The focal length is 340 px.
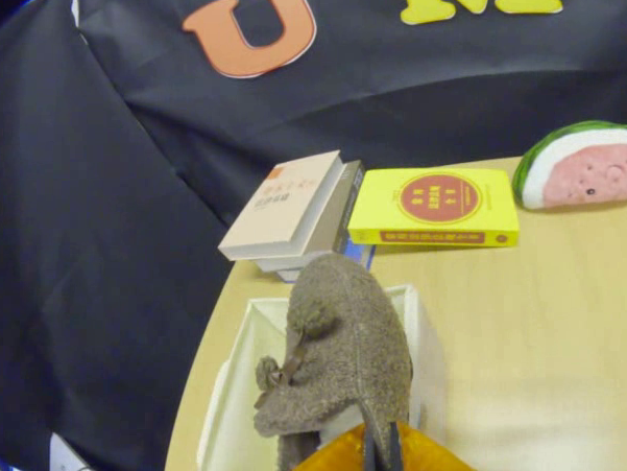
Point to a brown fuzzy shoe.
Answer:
(343, 354)

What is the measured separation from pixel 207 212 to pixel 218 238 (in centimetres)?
10.7

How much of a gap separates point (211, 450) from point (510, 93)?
893 millimetres

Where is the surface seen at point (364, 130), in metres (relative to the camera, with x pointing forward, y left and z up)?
(0.799, -0.113, 0.304)

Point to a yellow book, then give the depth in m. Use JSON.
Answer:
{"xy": [437, 207], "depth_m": 0.512}

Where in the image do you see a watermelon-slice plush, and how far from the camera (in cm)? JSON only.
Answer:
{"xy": [594, 167], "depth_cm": 38.6}

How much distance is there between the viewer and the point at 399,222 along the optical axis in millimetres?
508

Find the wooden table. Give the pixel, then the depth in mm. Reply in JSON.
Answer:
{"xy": [554, 312], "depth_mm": 337}

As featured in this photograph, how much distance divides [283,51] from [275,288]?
0.633 meters

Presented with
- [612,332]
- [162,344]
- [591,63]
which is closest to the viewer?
[612,332]

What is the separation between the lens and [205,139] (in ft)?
3.017

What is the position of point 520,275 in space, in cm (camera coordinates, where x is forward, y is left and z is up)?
(41.0, -29.0, -6.0)

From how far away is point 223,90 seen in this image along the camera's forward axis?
2.651 ft

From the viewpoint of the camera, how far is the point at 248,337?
359 millimetres

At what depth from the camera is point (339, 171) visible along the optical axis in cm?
67.4

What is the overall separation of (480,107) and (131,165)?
3.194ft

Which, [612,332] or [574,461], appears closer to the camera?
[574,461]

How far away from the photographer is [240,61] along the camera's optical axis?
0.742m

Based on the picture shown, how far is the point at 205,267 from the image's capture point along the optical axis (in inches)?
41.79

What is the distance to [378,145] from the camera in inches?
32.20

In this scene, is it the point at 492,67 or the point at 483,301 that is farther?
the point at 492,67

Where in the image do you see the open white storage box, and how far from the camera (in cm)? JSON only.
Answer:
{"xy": [231, 406], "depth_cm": 29.0}
